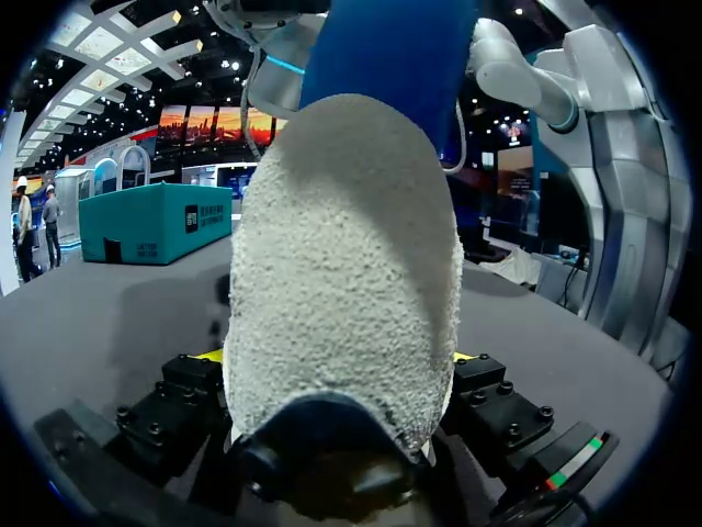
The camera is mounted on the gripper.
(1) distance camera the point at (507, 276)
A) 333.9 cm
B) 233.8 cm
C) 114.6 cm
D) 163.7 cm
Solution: D
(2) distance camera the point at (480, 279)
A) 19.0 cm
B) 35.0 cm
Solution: B
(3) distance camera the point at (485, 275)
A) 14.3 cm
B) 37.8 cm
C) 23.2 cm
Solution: B
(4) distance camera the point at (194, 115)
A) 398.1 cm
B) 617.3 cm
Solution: A
